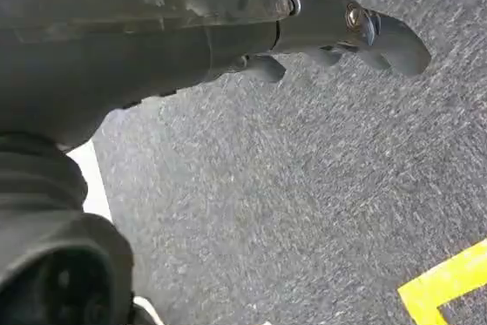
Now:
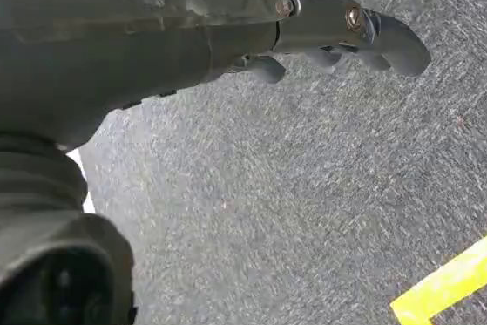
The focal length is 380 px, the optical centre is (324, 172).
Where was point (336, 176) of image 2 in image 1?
[350, 156]
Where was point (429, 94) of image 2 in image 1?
[455, 77]
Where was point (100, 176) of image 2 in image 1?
[106, 140]
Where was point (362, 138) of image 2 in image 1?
[380, 119]
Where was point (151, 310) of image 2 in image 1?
[153, 277]
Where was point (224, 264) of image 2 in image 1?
[229, 237]
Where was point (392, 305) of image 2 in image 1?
[399, 290]
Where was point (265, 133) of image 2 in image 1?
[277, 107]
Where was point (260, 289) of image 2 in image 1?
[264, 265]
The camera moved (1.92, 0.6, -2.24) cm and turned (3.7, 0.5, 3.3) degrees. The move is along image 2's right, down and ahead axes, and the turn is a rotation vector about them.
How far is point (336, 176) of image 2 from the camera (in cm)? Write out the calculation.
In image 1: (350, 156)
Lens distortion: small
With the camera's turn undone = (350, 156) rotated by (-3.7, -0.5, -3.3) degrees = (346, 179)
Disparity in x = 346 - 336 = 10 px
Pixels from centre = 346 - 324 = 22 px
Depth = (focal length × move right - pixels from centre × move ahead) / disparity = (380 × 1.92 - 22 × (-2.24)) / 10 = (729.6 - (-49.28)) / 10 = 778.88 / 10 = 77.9 cm
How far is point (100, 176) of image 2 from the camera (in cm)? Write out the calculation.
In image 1: (106, 140)
Lens distortion: small
With the camera's turn undone = (106, 140) rotated by (-3.7, -0.5, -3.3) degrees = (101, 177)
Disparity in x = 101 - 100 = 1 px, too small to triangulate
Estimated depth ≈ 185.1 cm
